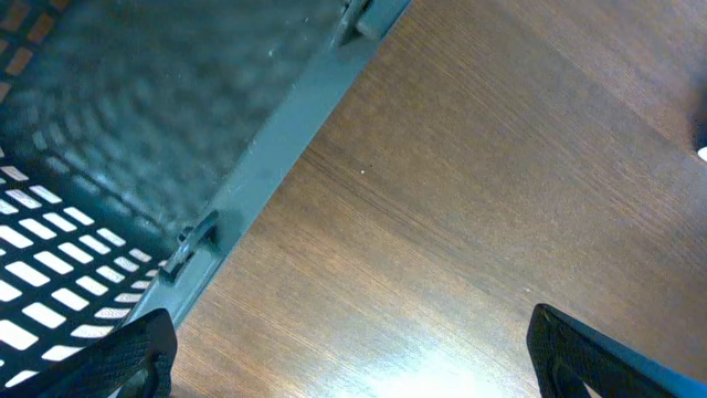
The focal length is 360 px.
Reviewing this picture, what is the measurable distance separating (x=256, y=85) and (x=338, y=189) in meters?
0.14

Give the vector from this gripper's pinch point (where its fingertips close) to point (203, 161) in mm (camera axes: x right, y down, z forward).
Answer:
(-153, -72, 269)

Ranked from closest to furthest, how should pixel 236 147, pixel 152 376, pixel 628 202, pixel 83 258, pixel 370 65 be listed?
pixel 152 376, pixel 83 258, pixel 236 147, pixel 370 65, pixel 628 202

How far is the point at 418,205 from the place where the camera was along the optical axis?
0.41 m

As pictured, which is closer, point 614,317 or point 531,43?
point 531,43

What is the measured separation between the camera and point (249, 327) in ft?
1.36

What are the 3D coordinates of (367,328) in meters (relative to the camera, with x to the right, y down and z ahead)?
(0.015, 0.153, 0.425)

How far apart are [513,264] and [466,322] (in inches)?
3.50

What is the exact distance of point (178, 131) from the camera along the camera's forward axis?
36.0 cm

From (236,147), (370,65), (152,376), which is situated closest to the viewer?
(152,376)

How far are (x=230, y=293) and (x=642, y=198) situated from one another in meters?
0.51

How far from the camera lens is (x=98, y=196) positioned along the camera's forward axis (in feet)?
1.18

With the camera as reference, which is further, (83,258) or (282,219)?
(282,219)

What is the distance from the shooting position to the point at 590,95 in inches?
16.38

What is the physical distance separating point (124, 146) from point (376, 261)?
292 mm

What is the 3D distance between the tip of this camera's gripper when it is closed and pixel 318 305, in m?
0.34

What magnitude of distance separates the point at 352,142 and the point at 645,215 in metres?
0.37

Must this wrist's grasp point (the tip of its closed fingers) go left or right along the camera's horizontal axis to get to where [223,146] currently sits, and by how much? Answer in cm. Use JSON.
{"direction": "left", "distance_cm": 13.2}

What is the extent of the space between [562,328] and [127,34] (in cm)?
42.4

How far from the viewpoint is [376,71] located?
0.40m

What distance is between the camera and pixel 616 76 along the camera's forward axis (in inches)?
16.39

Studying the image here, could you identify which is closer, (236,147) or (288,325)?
(236,147)

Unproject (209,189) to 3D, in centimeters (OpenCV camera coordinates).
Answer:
(-14.9, -1.0, 36.7)

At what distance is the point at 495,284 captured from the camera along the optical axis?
1.411 feet

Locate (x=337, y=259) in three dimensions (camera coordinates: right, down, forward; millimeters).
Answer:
(-20, 69, 414)

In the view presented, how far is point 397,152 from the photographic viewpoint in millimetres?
407

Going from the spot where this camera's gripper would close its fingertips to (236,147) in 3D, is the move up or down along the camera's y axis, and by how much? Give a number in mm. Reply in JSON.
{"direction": "up", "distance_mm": 87}
